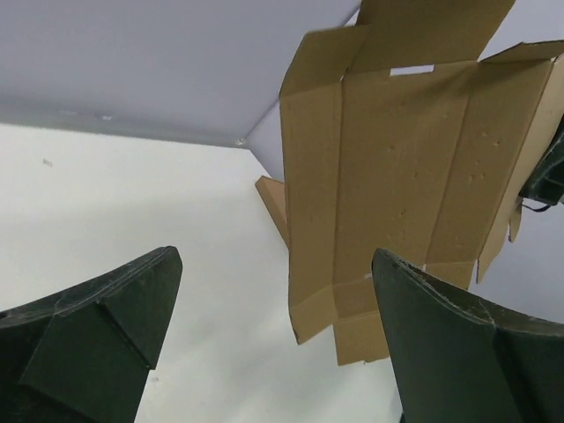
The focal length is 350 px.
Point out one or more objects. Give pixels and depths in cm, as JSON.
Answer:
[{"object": "sheet", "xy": [414, 159], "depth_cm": 24.2}]

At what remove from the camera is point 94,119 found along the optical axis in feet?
1.988

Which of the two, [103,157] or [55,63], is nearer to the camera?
[55,63]

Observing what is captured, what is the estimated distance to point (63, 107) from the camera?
55.4 centimetres

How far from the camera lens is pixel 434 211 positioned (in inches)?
10.91

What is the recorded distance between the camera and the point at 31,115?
1.677 ft

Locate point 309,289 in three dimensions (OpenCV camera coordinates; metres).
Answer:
(0.020, 0.061, 0.284)

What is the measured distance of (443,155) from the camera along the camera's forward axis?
0.248 meters

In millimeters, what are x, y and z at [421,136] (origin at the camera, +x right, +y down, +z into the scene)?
(92, -53, 233)

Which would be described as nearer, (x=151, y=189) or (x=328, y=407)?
(x=328, y=407)

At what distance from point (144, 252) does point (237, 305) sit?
0.161 metres

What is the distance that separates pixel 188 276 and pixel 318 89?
39.1 centimetres

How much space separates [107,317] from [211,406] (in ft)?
1.201

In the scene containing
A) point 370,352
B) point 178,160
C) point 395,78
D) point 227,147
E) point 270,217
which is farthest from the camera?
point 227,147

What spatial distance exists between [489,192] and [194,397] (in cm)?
36.8

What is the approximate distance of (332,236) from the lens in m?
0.260

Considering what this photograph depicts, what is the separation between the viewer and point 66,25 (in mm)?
459

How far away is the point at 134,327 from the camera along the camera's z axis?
0.106m
